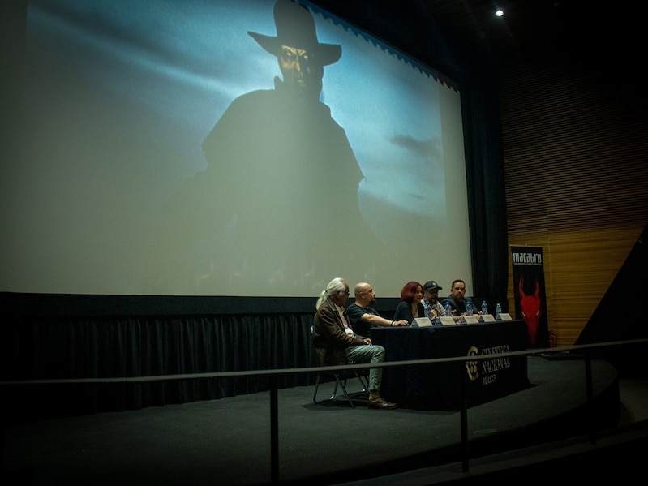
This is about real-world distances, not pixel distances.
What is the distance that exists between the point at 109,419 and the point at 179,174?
190cm

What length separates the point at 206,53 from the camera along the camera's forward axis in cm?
468

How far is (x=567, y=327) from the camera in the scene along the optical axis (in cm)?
787

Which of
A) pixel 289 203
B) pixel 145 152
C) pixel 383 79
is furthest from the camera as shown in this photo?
pixel 383 79

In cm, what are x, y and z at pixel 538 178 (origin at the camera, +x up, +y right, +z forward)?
(96, 322, 831)

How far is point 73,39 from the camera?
383cm

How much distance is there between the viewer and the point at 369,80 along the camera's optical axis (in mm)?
6360

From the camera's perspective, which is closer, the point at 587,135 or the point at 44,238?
the point at 44,238

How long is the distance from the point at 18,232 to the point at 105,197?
64 centimetres

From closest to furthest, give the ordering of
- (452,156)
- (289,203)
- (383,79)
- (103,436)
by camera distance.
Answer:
(103,436)
(289,203)
(383,79)
(452,156)

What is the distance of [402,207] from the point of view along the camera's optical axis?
659 cm

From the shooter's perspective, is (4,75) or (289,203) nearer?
(4,75)

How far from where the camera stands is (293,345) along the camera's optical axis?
5203 mm

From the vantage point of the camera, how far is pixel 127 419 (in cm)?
352

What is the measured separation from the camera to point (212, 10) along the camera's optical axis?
15.6ft

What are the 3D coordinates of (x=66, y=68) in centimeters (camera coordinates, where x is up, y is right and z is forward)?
(120, -176, 379)

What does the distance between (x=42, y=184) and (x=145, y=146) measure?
84 centimetres

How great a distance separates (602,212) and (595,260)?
2.21 feet

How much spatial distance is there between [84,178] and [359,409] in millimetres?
2452

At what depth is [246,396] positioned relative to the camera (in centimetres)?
453

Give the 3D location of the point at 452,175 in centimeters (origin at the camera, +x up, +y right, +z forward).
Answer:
(95, 181, 779)

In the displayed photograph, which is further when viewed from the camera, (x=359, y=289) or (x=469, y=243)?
(x=469, y=243)

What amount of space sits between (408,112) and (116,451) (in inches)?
216
